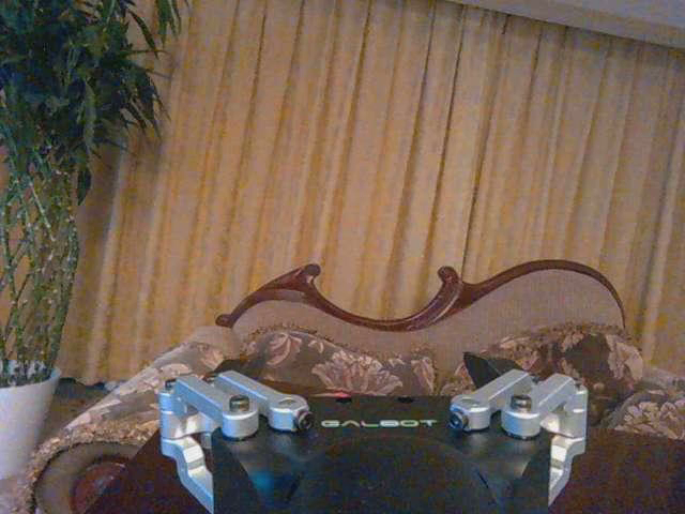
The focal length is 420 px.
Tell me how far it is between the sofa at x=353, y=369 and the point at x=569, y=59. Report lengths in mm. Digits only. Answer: 2080
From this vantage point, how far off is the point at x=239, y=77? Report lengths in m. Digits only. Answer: 2.160
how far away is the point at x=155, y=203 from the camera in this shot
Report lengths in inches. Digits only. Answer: 85.0
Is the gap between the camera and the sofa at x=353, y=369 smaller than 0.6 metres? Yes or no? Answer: no
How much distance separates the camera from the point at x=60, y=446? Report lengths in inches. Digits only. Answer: 29.4
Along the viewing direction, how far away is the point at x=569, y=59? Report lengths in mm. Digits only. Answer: 2286
